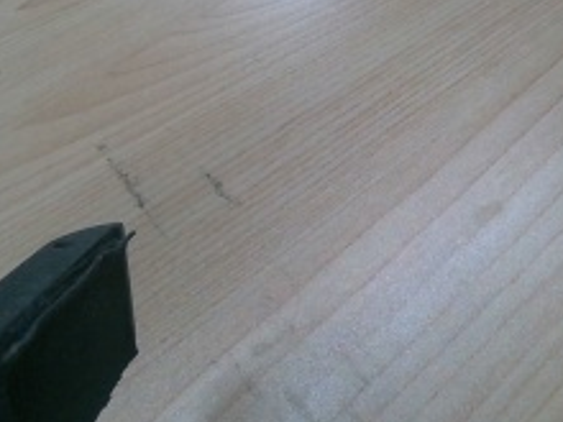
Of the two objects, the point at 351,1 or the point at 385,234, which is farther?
the point at 351,1

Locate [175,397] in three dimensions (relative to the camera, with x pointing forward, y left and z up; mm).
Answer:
(139, 26, -46)

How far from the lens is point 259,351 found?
0.468ft

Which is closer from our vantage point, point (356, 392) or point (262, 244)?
point (356, 392)

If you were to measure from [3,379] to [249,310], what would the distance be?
89mm

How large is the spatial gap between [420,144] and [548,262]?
5.1cm

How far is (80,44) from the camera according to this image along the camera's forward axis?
0.675 feet

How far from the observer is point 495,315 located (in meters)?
0.140

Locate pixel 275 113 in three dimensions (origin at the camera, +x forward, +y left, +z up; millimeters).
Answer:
(181, 2, 31)

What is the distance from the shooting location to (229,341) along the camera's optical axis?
0.145m

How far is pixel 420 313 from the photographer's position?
0.143 m

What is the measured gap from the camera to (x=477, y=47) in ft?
0.610

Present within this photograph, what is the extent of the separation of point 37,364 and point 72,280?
13 mm

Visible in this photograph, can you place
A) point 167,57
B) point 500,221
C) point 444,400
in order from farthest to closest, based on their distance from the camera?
point 167,57
point 500,221
point 444,400

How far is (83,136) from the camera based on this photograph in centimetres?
18.4

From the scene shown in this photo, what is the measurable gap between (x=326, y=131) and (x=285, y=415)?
0.282 ft

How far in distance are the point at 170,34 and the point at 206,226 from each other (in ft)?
0.268

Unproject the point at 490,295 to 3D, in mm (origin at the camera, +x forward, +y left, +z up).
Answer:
(143, -55, -22)

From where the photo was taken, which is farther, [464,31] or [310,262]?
[464,31]

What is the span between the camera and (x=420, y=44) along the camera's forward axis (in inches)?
7.44

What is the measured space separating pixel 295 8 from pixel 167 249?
103 millimetres

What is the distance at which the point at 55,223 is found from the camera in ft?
0.554

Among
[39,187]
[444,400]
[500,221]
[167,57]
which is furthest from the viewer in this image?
[167,57]
